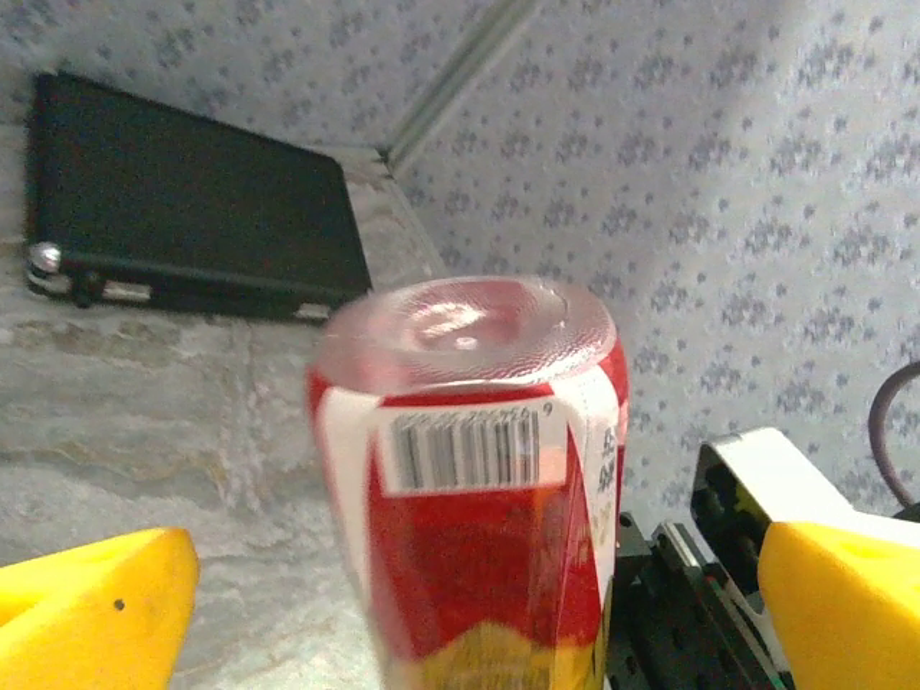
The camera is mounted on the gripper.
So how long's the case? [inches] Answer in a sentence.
The longest side of the case is approximately 11.6 inches.
